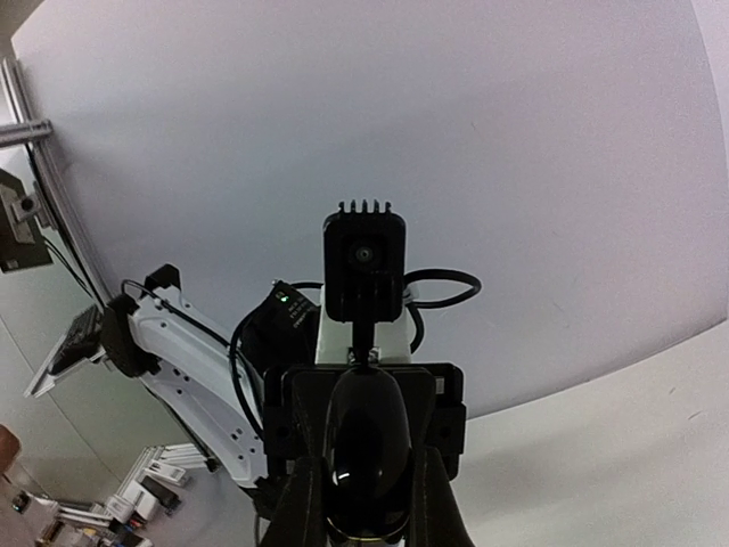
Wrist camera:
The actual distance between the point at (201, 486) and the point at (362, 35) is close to 33 inches.
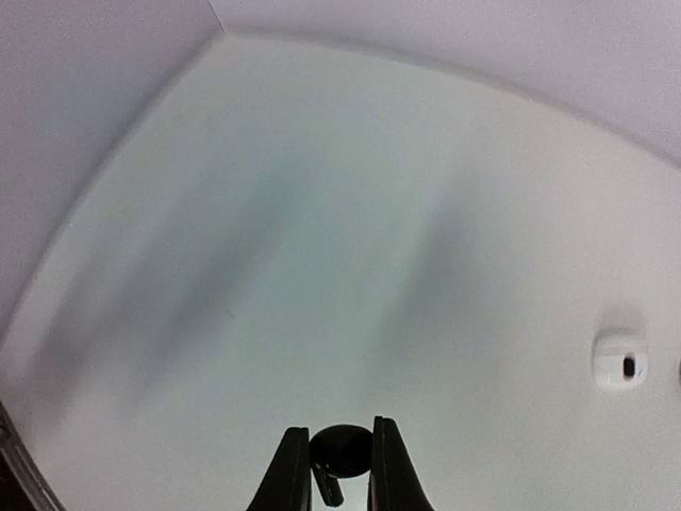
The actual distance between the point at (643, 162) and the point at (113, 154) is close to 29 inches.
